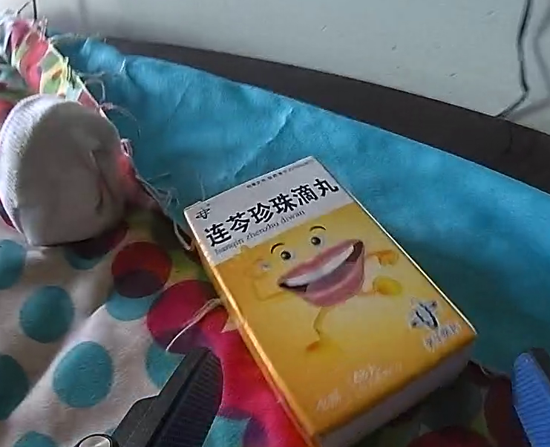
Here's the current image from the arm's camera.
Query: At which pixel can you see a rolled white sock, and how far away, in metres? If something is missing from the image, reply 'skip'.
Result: column 60, row 181, 0.166 m
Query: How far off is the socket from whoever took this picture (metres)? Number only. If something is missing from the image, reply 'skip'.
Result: skip
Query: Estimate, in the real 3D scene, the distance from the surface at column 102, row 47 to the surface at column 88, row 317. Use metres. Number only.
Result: 0.203
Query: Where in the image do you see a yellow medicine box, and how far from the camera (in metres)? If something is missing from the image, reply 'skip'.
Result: column 332, row 308, 0.118 m
